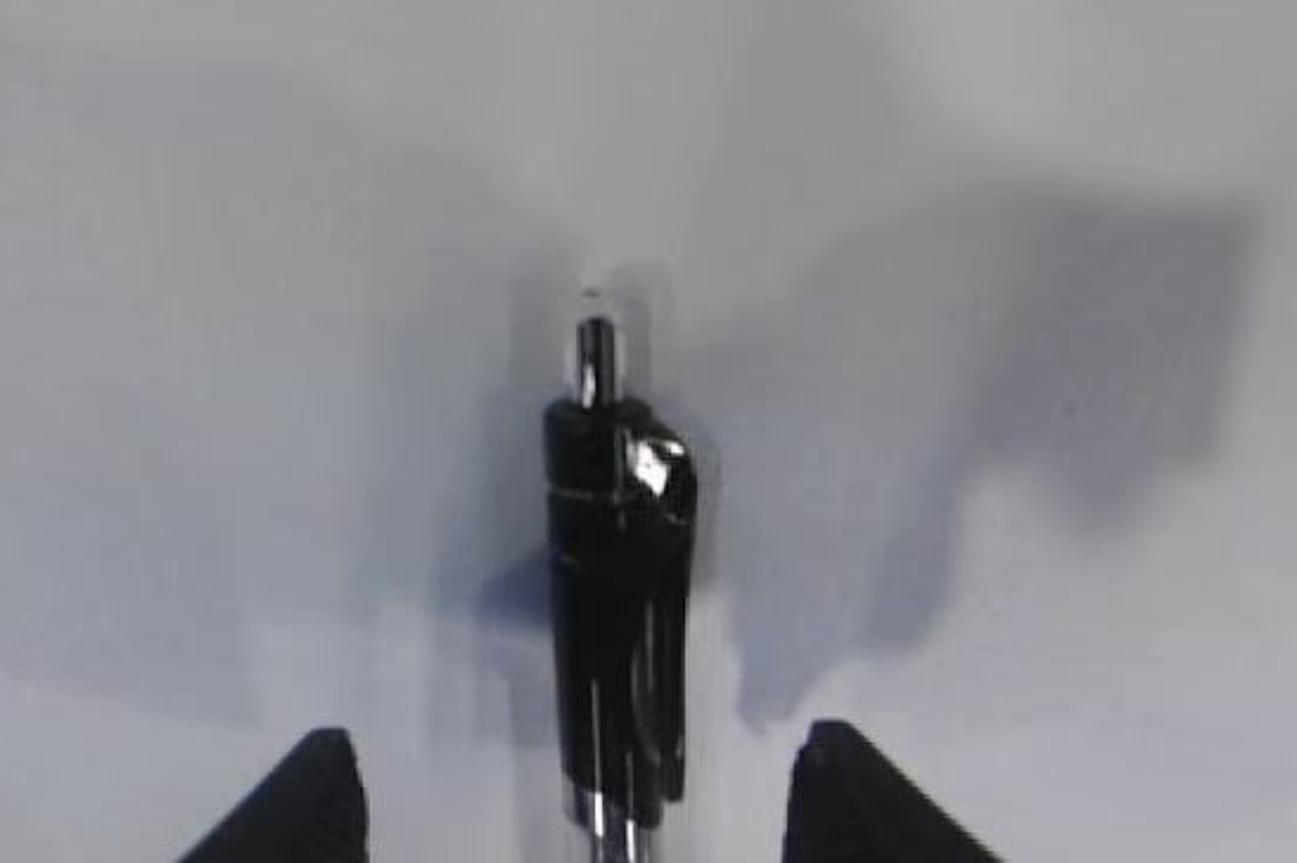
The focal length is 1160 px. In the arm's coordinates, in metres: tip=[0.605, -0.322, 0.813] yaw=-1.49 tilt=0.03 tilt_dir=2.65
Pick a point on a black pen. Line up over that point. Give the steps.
Black pen: at (620, 702)
Going straight down, the gripper lands at: (569, 722)
Gap right in the image: about 0.005 m
Gap up in the image: about 0.003 m
Image right, in the arm's axes = (cos(yaw), sin(yaw)) = (cos(-1.49), sin(-1.49)) = (0.081, -0.997)
Image up, in the arm's axes = (-sin(yaw), cos(yaw)) = (0.997, 0.081)
Move = gap right * image right + gap up * image up = 0.005 * (0.081, -0.997) + 0.003 * (0.997, 0.081) = (0.003, -0.005) m
New position = tip + move = (0.605, -0.322) + (0.003, -0.005) = (0.608, -0.327) m
Length of the move = sqrt(0.003^2 + (-0.005)^2) = 0.006 m
Already lined up (within 0.02 m)? 0.006 < 0.02, so yes
